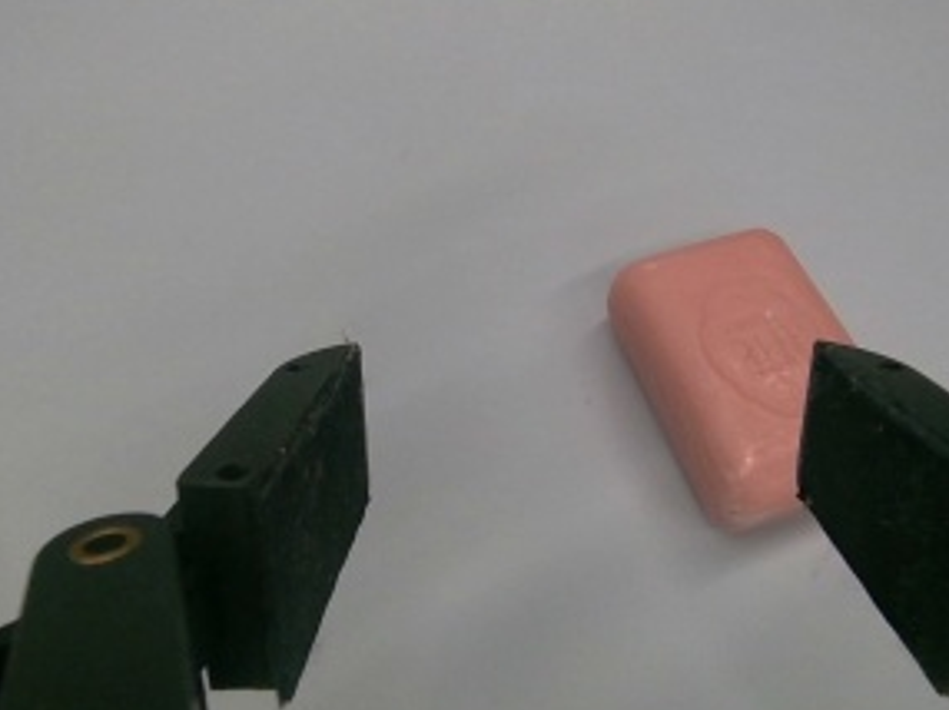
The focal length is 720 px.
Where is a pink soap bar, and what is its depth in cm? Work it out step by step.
Position in the image: (718, 310)
Opposite edges: (658, 412), (837, 323)
Size in pixels = √((837 - 658)² + (412 - 323)²) = 200 px
Actual size ≈ 5.4 cm
Depth = focal length · actual size / size in pixels = 720 · 5.4 / 200 = 19.4 cm
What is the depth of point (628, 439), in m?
0.204
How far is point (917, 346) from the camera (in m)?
0.223
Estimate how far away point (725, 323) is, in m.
0.192
